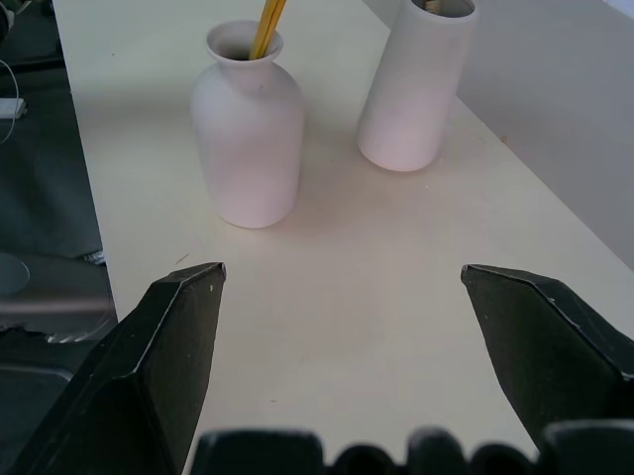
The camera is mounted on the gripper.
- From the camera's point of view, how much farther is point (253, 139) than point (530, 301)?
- 170 millimeters
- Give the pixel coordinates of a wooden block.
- no wooden block in this image
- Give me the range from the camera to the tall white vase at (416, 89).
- 305 millimeters
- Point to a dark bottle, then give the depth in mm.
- not found
